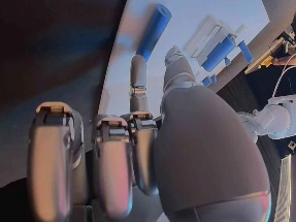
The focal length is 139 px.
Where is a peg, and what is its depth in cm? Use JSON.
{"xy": [153, 29], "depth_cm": 10.9}
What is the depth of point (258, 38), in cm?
36.9
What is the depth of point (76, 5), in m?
0.073
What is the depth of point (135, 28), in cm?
11.6
